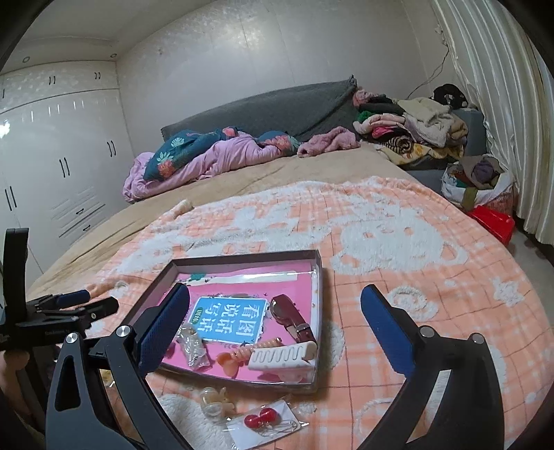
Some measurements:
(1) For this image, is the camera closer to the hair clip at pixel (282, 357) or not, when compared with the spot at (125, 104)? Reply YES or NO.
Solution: YES
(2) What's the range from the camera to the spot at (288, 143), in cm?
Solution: 145.3 cm
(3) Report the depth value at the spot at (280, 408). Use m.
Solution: 0.156 m
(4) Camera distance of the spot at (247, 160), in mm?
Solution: 1445 mm
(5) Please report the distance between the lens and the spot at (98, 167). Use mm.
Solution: 1836 mm
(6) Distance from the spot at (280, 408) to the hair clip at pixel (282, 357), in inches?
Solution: 2.4 in
